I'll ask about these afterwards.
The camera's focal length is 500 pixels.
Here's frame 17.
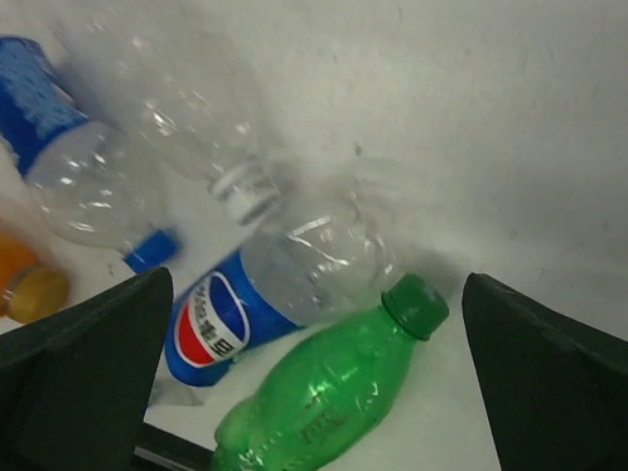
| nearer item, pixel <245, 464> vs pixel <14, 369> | pixel <14, 369> |
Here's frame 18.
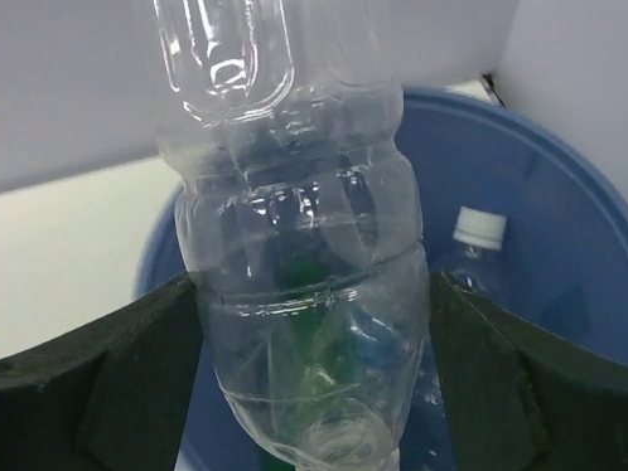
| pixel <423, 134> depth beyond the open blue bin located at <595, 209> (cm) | 5.2 |
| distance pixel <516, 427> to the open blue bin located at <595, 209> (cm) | 21.0 |
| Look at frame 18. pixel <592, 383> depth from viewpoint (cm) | 6.6 |
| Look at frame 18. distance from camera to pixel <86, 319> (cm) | 52.9 |
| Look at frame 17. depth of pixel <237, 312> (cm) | 25.6 |
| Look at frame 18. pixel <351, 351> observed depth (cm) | 13.4 |
